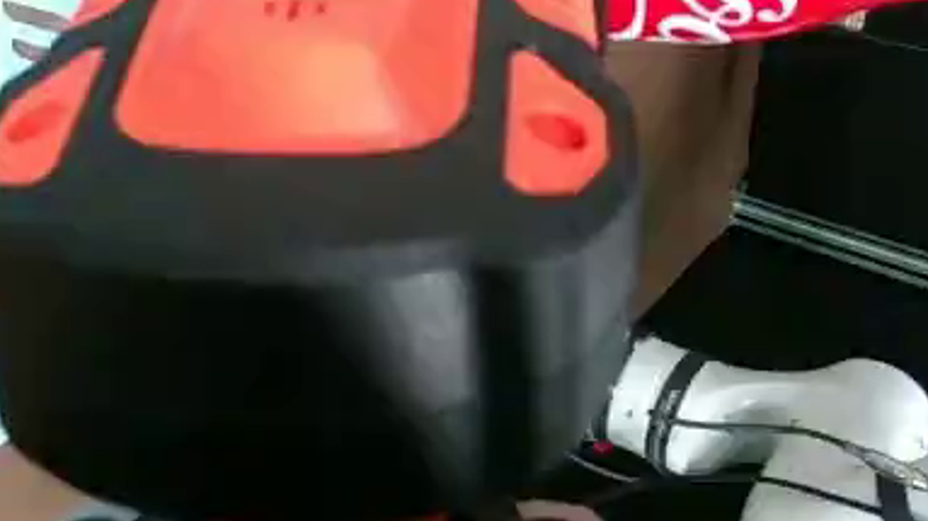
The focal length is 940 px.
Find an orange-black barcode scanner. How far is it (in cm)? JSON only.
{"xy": [299, 209], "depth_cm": 7.2}
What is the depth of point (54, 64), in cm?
9.0
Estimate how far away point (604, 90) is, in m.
0.086
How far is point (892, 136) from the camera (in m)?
1.283
